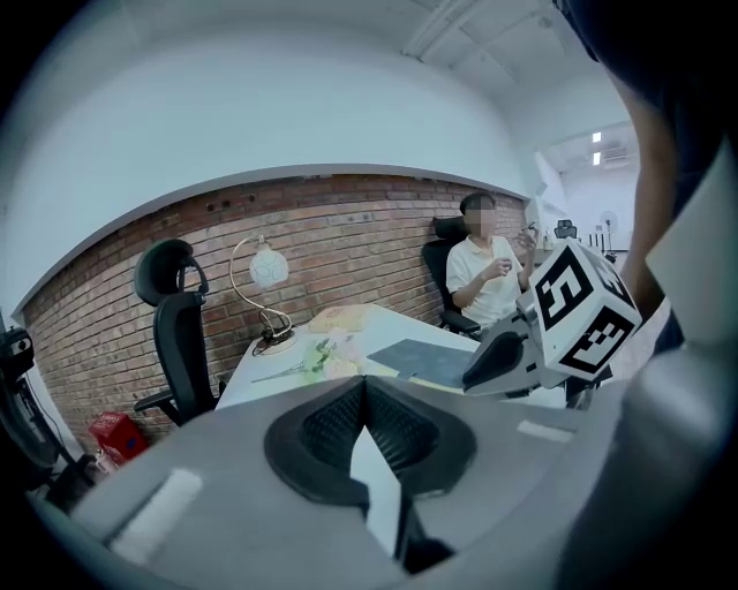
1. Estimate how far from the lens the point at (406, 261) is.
The point at (406, 261) sits about 39.3 in away.
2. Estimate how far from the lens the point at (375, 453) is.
The point at (375, 453) sits about 6.9 in away.
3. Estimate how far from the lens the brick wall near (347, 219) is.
The brick wall near (347, 219) sits about 33.0 in away.
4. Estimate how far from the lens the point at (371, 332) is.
The point at (371, 332) sits about 21.7 in away.
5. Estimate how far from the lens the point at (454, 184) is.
The point at (454, 184) sits about 45.3 in away.
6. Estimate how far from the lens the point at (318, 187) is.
The point at (318, 187) sits about 30.1 in away.
